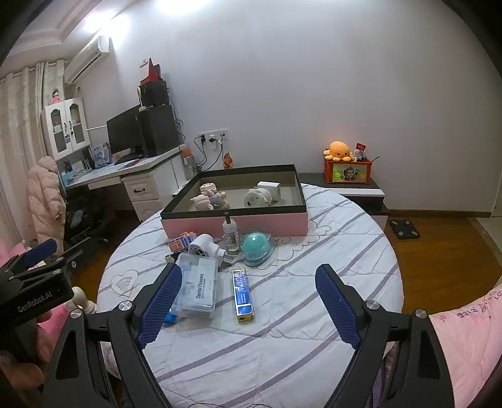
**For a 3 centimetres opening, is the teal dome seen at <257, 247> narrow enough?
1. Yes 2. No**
2. No

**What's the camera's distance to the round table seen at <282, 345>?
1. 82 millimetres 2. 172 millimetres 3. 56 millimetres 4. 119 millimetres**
2. 172 millimetres

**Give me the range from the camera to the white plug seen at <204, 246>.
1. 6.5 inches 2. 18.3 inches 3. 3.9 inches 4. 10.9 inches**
4. 10.9 inches

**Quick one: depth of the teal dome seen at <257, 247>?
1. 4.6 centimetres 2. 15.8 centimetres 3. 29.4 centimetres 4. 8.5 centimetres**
3. 29.4 centimetres

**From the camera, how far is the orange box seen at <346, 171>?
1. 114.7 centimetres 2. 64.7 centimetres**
1. 114.7 centimetres

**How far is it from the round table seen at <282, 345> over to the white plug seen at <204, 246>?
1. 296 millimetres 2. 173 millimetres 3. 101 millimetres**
2. 173 millimetres

